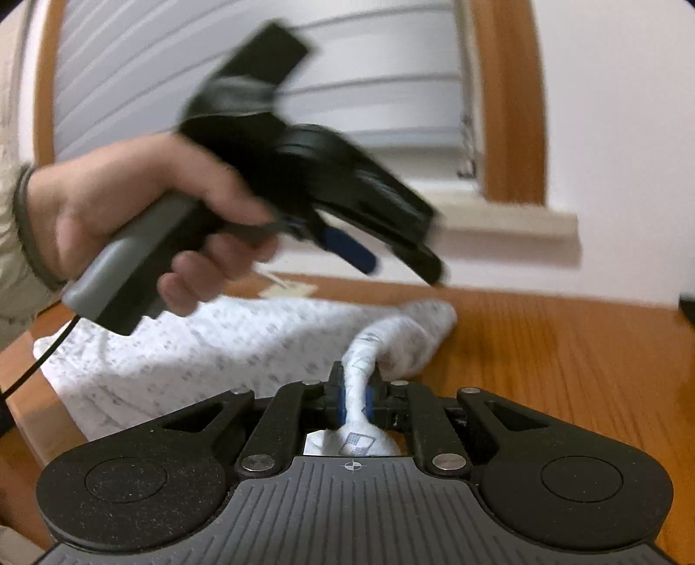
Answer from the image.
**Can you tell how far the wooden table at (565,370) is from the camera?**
24.6 centimeters from the camera.

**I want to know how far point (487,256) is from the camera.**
Around 41.6 centimeters.

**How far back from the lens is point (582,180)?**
Somewhere near 33.2 centimeters.

